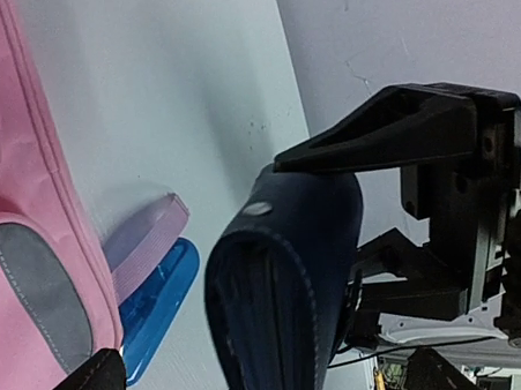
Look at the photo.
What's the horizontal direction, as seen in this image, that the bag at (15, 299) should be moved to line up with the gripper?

right

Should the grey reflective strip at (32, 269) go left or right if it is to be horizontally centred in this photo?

right

